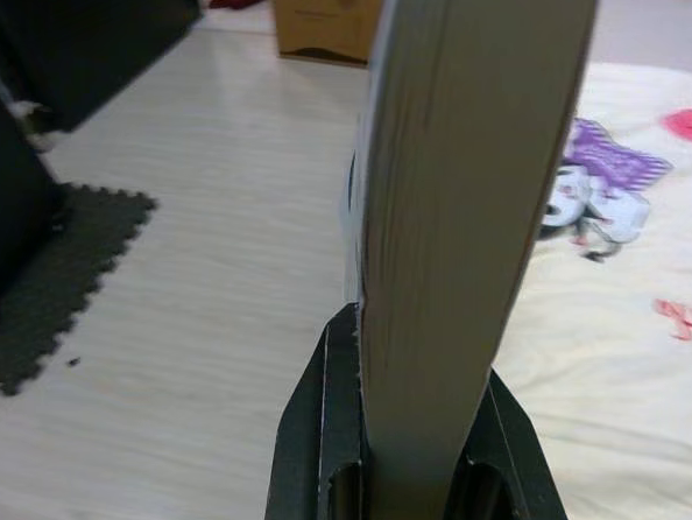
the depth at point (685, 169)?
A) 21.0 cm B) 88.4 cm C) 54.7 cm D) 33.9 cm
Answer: C
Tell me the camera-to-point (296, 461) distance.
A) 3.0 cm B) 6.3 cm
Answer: B
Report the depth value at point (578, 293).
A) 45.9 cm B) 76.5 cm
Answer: A
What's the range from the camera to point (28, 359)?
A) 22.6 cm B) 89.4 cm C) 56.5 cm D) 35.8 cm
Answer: B
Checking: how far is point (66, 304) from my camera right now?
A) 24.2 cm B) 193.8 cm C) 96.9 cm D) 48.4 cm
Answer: C
